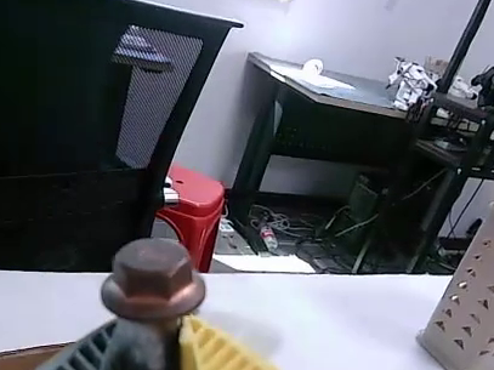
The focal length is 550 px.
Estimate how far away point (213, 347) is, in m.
0.112
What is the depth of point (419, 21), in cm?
220.5
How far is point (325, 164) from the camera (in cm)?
239.8
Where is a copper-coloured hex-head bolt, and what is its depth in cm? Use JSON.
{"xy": [153, 285], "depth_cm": 11.3}
